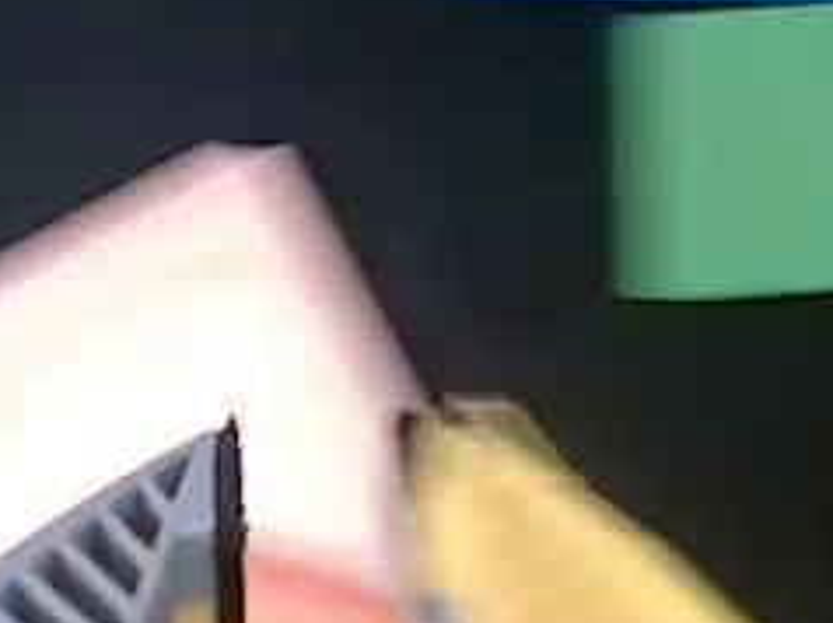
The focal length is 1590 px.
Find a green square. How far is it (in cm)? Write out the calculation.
Location: (785, 138)
Opposite edges: (783, 9), (799, 292)
Size in the image = √((799 − 783)² + (292 − 9)²) = 283 px
Physical size ≈ 3.4 cm
Depth = focal length × physical size / size in the image = 1590 × 3.4 / 283 = 19.1 cm
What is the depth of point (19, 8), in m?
0.206
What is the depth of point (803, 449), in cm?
20.2
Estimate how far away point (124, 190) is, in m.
0.205
